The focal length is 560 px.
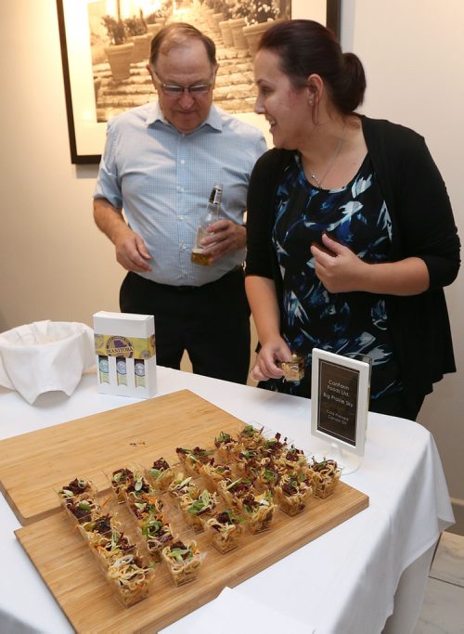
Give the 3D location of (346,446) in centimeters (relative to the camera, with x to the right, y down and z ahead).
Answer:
(22, 25, 107)

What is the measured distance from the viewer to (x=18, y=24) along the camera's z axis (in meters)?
3.08

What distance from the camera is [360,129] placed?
4.50 ft

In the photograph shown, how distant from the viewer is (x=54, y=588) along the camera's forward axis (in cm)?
77

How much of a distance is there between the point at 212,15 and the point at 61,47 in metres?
0.95

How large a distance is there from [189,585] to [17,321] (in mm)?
3307

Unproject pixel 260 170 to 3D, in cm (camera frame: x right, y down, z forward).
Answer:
(8, -39, 151)

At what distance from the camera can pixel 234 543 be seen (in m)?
0.85

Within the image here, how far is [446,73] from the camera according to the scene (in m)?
1.98

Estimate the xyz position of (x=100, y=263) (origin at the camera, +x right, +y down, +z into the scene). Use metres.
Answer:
(-0.75, -0.31, 3.21)

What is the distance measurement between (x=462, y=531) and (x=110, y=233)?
6.16 ft

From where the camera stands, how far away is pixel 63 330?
156 cm

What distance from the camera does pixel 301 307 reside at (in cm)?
143

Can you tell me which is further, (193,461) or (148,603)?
(193,461)

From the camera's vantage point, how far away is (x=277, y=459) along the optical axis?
1.04 metres

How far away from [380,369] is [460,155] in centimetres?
108

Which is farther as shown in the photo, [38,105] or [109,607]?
[38,105]

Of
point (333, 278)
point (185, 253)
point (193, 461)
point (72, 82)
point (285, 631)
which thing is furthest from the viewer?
point (72, 82)

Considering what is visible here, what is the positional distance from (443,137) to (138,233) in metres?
1.16

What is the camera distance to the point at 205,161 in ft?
6.49

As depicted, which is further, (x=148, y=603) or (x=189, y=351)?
(x=189, y=351)

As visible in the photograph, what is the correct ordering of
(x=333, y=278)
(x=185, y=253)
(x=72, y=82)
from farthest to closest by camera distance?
(x=72, y=82), (x=185, y=253), (x=333, y=278)

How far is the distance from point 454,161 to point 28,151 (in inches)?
95.0
